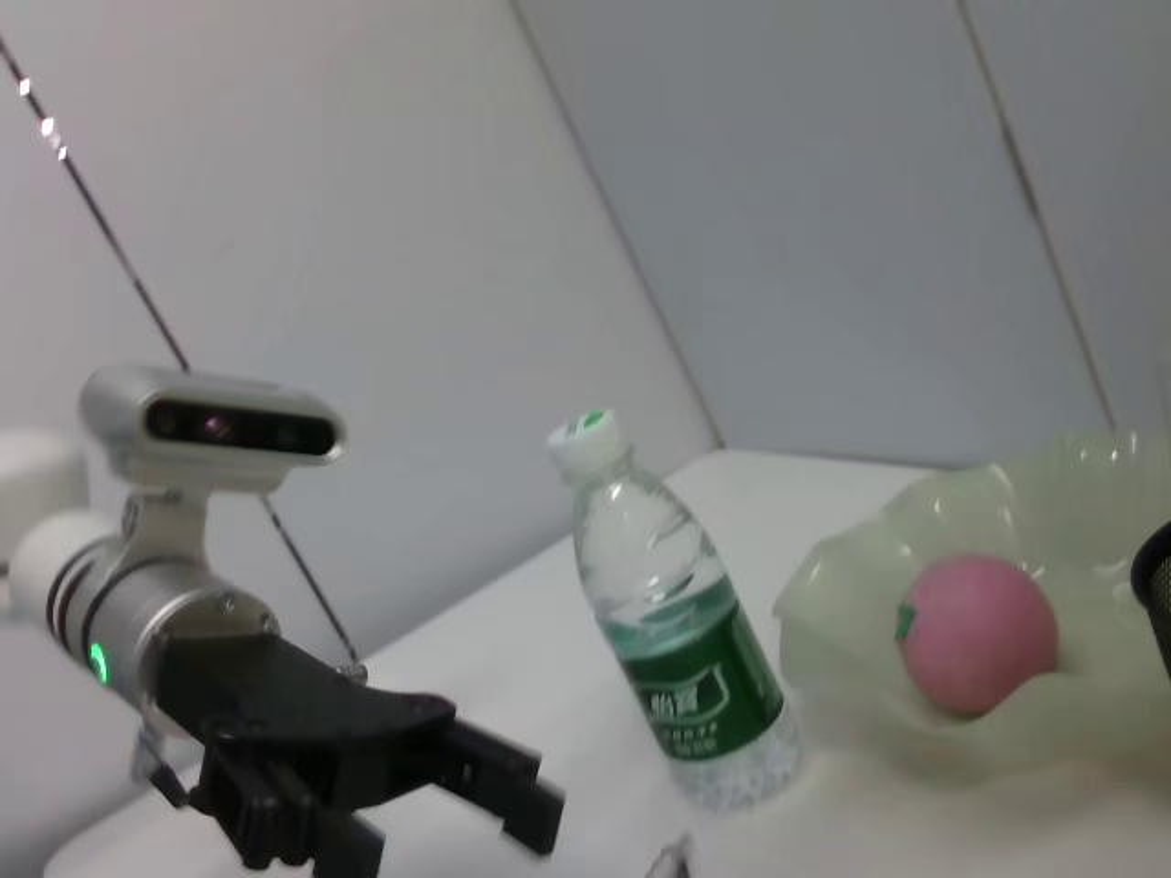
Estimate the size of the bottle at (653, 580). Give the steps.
Actual size ≈ 17.8 cm
Opposite edges: (574, 422), (762, 798)
Size in pixels = sqrt((762 - 574)^2 + (798 - 422)^2) = 420 px
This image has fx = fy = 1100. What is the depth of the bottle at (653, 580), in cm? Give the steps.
Depth = focal length * actual size / size in pixels = 1100 * 17.8 / 420 = 46.6 cm
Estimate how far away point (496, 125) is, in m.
0.878
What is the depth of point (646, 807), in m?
0.505
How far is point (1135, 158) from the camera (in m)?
0.492
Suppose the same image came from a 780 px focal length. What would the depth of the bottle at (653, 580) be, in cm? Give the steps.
Depth = focal length * actual size / size in pixels = 780 * 17.8 / 420 = 33.1 cm
